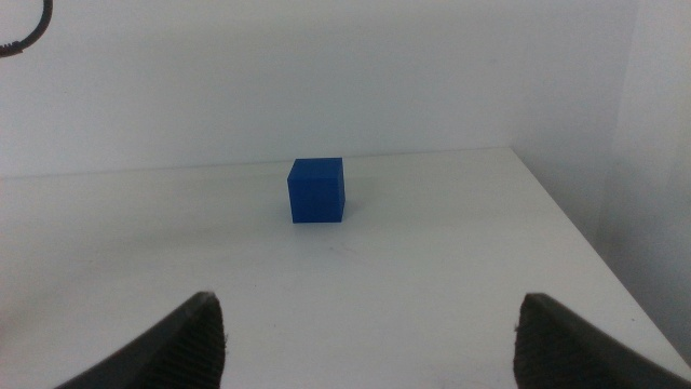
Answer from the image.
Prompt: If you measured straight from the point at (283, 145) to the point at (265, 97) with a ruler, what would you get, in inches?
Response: 2.7in

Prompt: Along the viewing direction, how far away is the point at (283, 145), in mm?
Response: 655mm

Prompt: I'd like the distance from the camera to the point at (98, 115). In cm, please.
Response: 63.7cm

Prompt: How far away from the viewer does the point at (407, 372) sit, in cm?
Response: 31.1cm

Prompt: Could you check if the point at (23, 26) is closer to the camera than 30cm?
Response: no

